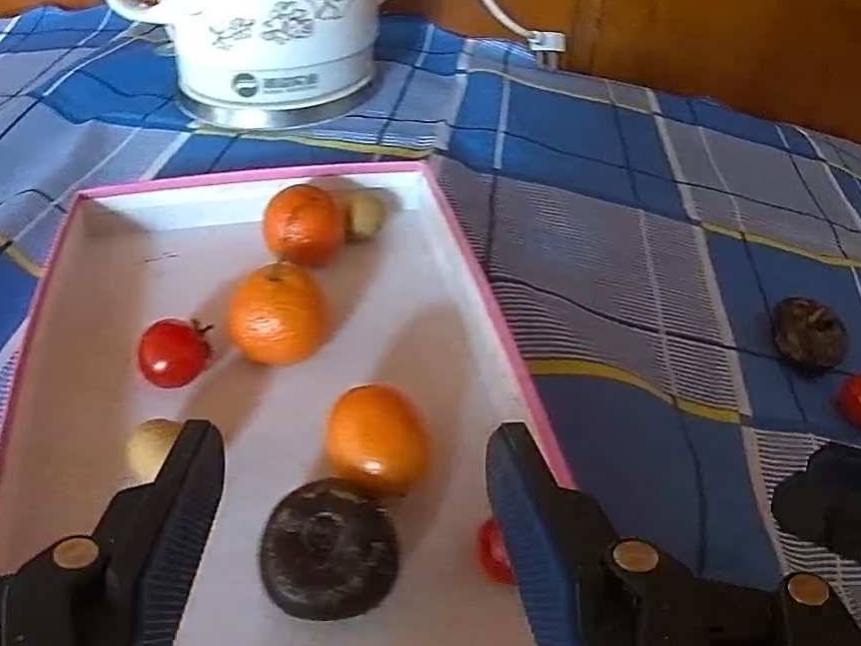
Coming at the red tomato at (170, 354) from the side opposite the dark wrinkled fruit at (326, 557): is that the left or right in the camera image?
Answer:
Left
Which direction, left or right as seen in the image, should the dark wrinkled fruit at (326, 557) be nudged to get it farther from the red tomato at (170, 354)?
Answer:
Right
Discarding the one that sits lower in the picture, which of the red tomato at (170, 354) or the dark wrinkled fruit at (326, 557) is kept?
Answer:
The red tomato
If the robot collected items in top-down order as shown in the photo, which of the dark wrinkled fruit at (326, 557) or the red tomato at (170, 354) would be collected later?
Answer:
The dark wrinkled fruit
